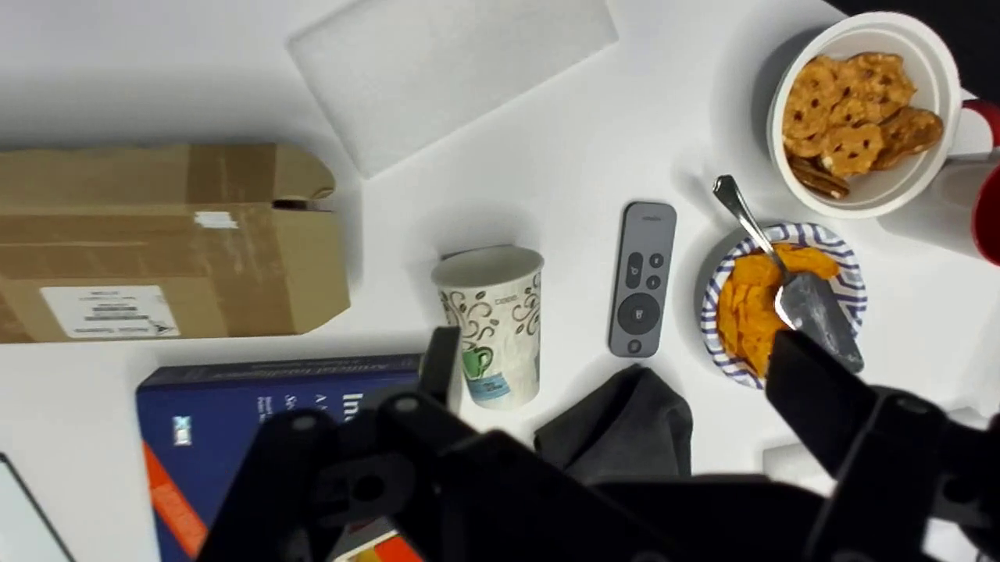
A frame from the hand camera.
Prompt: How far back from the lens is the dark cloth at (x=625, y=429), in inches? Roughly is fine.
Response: 19 in

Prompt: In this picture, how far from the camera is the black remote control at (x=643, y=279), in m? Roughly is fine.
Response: 0.50 m

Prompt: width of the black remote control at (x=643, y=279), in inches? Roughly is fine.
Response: 2 in

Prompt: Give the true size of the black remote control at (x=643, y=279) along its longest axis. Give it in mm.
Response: 140 mm

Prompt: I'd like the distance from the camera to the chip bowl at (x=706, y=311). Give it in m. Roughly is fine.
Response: 0.49 m

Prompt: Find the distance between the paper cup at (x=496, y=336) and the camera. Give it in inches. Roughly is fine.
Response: 17 in

